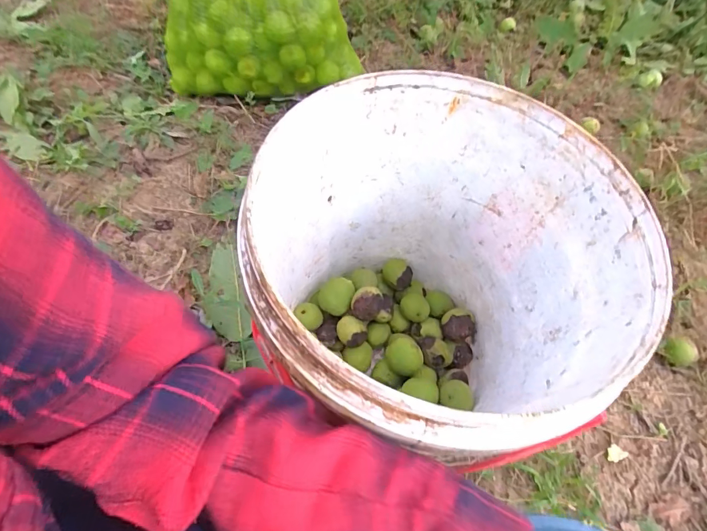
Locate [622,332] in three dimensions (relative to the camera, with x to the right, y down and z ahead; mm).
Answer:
(195, 49, 288)

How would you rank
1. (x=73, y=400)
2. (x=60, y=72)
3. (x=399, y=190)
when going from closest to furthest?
(x=73, y=400) → (x=399, y=190) → (x=60, y=72)

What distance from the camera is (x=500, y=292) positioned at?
0.501 m

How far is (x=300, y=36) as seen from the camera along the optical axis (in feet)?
2.516

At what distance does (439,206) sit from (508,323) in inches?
6.56

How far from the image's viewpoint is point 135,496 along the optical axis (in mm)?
196

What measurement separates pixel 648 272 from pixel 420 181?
9.75 inches

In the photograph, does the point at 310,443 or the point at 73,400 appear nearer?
the point at 73,400

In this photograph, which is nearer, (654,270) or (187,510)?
(187,510)

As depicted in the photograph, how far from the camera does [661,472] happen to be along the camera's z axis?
537mm

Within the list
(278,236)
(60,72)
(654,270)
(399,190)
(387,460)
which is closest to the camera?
(387,460)

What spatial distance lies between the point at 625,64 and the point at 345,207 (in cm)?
104.5

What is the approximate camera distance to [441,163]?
442 mm

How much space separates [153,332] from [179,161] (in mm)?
736

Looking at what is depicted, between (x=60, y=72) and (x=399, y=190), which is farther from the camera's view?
(x=60, y=72)

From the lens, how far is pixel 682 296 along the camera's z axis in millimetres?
673

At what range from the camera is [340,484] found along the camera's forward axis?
21.3cm

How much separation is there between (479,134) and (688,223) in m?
0.622

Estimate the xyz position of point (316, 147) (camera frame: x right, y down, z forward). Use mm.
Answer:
(-34, -110, 371)

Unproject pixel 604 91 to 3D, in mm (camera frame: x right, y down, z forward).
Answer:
(636, -441, 1005)

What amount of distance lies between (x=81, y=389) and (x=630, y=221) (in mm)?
378

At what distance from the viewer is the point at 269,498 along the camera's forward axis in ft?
0.684

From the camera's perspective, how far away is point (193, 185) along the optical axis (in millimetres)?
798
